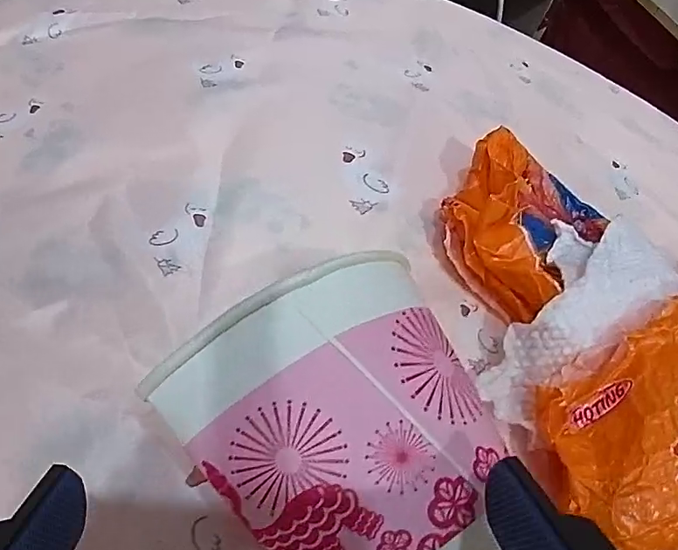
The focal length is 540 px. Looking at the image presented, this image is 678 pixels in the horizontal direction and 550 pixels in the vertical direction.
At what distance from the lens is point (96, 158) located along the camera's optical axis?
203 mm

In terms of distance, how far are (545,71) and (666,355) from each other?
0.830 ft

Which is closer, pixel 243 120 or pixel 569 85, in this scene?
pixel 243 120

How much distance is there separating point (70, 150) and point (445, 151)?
0.567ft

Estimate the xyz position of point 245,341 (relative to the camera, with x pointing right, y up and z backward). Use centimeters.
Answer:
(-2.2, -1.6, -12.3)

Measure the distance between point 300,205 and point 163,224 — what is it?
0.178 ft

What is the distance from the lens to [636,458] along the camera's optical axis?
14.3 centimetres

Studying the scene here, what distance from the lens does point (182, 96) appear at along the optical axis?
235 mm

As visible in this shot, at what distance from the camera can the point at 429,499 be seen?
11.7 cm

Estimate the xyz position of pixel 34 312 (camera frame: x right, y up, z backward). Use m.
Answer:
(-0.101, -0.011, -0.159)

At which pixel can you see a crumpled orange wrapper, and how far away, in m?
(506,234), 0.196 m

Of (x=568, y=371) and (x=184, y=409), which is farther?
(x=568, y=371)

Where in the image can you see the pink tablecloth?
(104, 139)

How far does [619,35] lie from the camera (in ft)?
1.992

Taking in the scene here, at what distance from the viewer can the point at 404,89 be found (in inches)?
10.99

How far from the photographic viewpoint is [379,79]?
0.913 ft

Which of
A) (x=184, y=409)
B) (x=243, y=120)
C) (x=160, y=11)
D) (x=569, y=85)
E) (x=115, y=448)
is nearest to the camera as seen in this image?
(x=184, y=409)

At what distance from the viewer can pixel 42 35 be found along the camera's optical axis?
0.245 m
